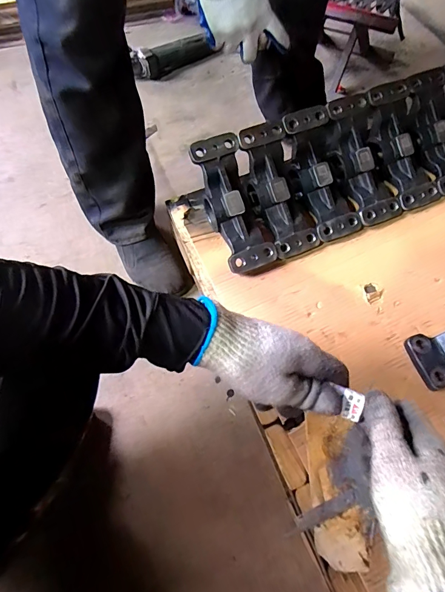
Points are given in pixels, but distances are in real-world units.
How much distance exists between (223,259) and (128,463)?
37.2 cm

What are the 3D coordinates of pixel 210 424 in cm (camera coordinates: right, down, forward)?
(-1.9, 21.7, 65.8)

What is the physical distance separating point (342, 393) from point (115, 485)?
0.449 metres

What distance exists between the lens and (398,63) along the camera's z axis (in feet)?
3.309

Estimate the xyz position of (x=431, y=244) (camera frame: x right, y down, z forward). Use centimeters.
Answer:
(36.5, -9.2, 63.7)

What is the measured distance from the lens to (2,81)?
3.742 feet

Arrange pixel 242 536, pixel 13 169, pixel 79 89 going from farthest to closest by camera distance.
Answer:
pixel 13 169 → pixel 242 536 → pixel 79 89

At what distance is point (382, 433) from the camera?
0.309 meters

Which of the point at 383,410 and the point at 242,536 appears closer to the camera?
the point at 383,410

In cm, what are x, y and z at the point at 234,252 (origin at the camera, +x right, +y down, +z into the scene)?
(2.2, -7.4, 61.8)

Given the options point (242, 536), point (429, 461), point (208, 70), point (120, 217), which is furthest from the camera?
point (208, 70)

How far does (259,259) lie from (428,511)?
1.385ft

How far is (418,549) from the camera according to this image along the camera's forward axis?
25.7 centimetres

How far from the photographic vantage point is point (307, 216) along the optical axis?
0.689m

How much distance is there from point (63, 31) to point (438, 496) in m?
0.603

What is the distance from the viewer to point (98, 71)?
48.1 cm

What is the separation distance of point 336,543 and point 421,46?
124.5 centimetres

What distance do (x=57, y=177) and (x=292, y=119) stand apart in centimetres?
61.0

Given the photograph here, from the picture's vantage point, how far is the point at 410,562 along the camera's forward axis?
0.258 metres

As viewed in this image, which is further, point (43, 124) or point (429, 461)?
point (43, 124)

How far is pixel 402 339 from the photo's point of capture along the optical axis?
0.573m

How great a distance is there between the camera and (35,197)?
907 millimetres
